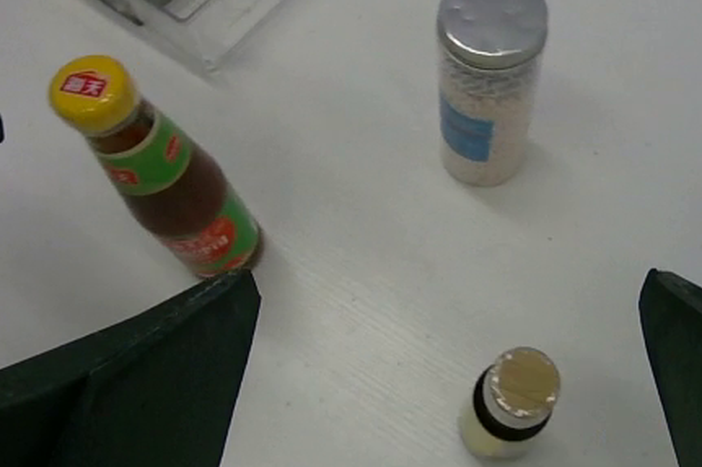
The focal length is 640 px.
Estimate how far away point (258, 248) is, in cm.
43.0
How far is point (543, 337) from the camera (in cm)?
40.3
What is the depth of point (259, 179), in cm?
45.2
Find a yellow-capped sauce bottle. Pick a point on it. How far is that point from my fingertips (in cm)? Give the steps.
Where the fingertips would meet: pixel (444, 282), depth ≈ 14.9 cm
Yellow-capped sauce bottle: pixel (176, 191), depth ≈ 31.9 cm
Forward = object depth - fingertip depth = 31.9 - 14.9 = 17.0 cm
Right of the fingertips ≈ -13.3 cm
Down from the fingertips ≈ -2.2 cm
Straight-line distance = √(forward² + right² + down²) = √(17.0² + (-13.3)² + (-2.2)²) = 21.7 cm
